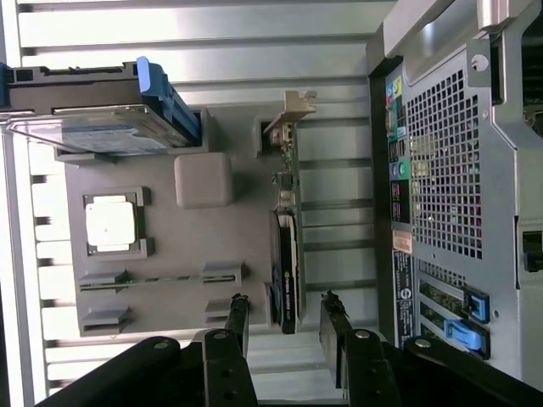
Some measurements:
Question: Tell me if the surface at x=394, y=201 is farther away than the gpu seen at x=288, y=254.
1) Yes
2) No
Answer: 1) Yes

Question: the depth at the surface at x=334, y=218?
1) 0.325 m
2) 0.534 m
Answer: 1) 0.325 m

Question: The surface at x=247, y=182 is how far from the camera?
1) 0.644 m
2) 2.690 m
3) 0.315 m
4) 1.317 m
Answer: 3) 0.315 m

